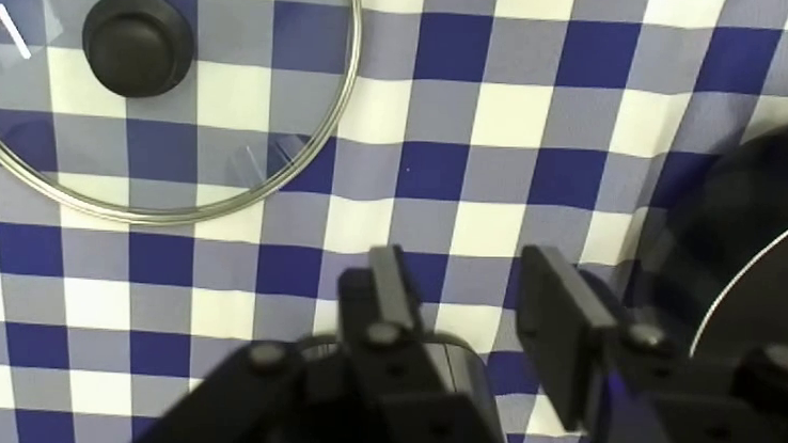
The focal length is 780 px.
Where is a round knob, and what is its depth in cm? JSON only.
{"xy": [135, 32], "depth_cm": 40.8}
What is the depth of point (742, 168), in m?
0.468
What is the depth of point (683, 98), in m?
0.482
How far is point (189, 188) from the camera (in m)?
0.509
